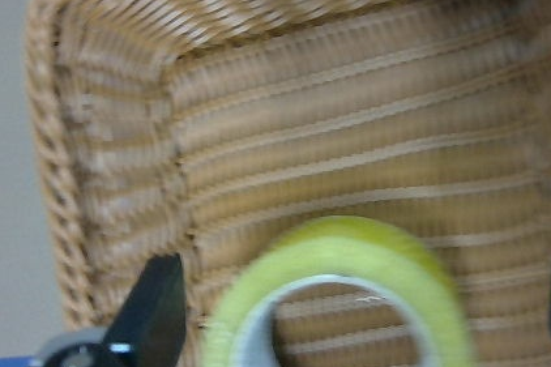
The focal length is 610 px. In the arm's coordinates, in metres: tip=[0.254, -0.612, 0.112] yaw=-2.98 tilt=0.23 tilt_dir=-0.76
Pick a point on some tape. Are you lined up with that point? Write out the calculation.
Tape: at (368, 254)
Going straight down, the gripper lands at: (394, 192)
Error right in the picture ≈ -0.008 m
Error up in the picture ≈ -0.018 m
Picture right, in the arm's axes = (cos(yaw), sin(yaw)) = (cos(-2.98), sin(-2.98)) = (-0.987, -0.161)
Picture up, in the arm's axes = (-sin(yaw), cos(yaw)) = (0.161, -0.987)
Move = error right * picture right + error up * picture up = -0.008 * (-0.987, -0.161) + (-0.018) * (0.161, -0.987) = (0.005, 0.019) m
New position = tip + move = (0.254, -0.612) + (0.005, 0.019) = (0.259, -0.593) m
Distance to move = sqrt(0.005^2 + 0.019^2) = 0.01965 m
Lined up (within 0.02 m)? 0.01965 < 0.02, so yes
